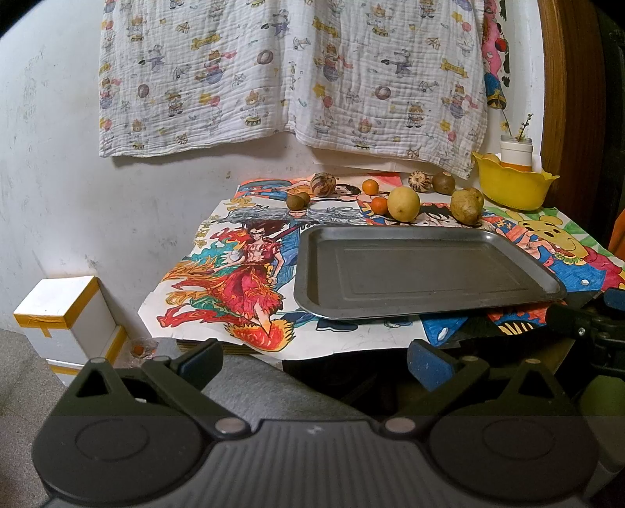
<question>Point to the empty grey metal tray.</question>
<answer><430, 309></answer>
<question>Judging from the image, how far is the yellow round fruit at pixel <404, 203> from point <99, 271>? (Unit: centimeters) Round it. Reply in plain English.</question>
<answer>From the yellow round fruit at pixel <404, 203> to point <99, 271> it is 93 cm.</answer>
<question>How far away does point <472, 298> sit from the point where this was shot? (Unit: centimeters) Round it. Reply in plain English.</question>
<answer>The scene depth at point <472, 298> is 27 cm.</answer>
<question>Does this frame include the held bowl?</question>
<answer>no</answer>
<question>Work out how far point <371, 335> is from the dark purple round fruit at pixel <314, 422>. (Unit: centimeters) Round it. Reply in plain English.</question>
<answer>I can't tell, because I don't see any dark purple round fruit.</answer>
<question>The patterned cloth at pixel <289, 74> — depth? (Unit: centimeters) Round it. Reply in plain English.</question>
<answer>Seen from the camera, the patterned cloth at pixel <289, 74> lies at a depth of 51 cm.</answer>
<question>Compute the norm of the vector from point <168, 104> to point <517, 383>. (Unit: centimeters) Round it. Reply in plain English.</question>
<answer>The estimated distance from point <517, 383> to point <168, 104> is 74 cm.</answer>
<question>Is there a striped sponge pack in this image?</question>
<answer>no</answer>
